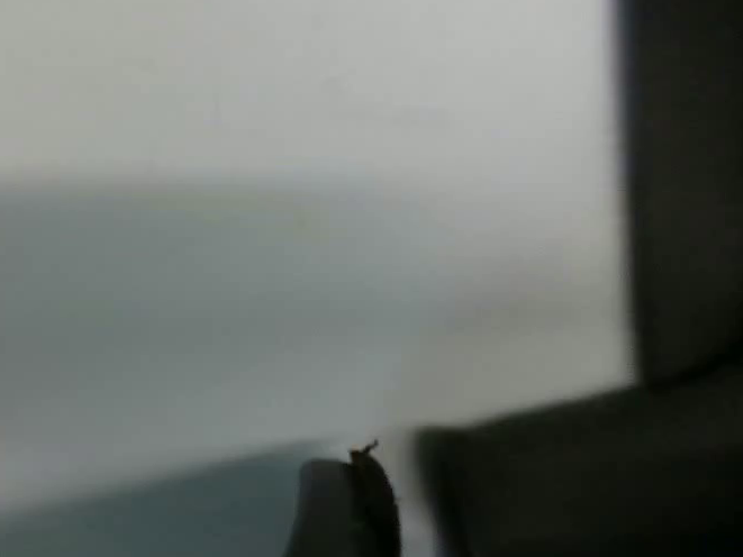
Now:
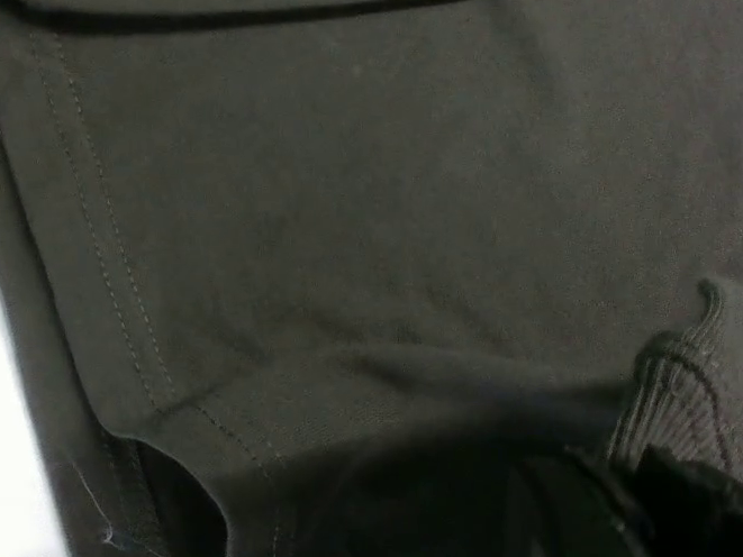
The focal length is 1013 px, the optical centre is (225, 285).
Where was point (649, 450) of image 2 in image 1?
on the gripper
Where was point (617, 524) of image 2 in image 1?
on the gripper
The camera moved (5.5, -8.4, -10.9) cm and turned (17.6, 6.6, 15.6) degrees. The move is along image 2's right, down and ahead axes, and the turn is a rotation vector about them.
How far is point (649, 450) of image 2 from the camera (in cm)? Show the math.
Same point in image 1: it moves with the camera, so can't triangulate
Estimated depth ~ 11.6 cm
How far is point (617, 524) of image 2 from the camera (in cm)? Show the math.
Same point in image 1: it moves with the camera, so can't triangulate
Estimated depth ~ 10.0 cm
